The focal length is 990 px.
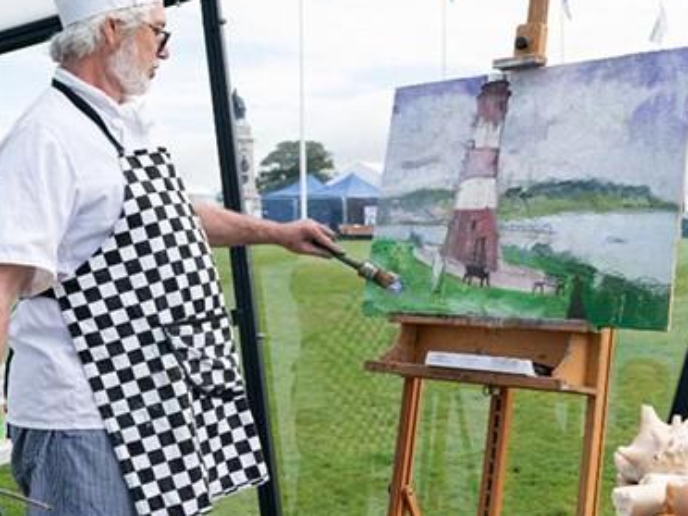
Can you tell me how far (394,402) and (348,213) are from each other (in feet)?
2.04

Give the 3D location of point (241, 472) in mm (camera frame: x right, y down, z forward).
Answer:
(-173, 364, 1700)

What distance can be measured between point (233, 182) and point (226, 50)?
39 cm

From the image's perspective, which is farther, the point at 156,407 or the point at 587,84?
the point at 587,84

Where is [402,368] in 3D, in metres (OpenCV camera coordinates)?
(0.13, 0.24, 2.11)

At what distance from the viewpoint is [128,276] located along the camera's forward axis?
152 centimetres

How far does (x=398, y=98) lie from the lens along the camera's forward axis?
2380 mm

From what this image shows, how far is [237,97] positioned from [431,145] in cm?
106

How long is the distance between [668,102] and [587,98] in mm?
183

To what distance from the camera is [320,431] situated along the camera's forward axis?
10.5 feet

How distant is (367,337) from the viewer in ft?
10.3

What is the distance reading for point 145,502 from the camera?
1525 millimetres

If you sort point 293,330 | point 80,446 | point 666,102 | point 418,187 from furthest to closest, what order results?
point 293,330 → point 418,187 → point 666,102 → point 80,446

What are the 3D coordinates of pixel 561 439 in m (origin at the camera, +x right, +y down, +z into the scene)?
(0.68, 0.57, 3.04)

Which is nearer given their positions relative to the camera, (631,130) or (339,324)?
(631,130)

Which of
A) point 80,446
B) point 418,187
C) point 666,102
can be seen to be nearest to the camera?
point 80,446

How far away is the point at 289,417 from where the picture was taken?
3.20 m

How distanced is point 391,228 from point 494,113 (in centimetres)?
36

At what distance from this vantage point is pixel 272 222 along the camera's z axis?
206 cm

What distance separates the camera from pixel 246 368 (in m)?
3.05

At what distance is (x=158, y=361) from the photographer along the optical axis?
60.9 inches

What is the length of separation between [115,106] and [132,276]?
0.85 ft
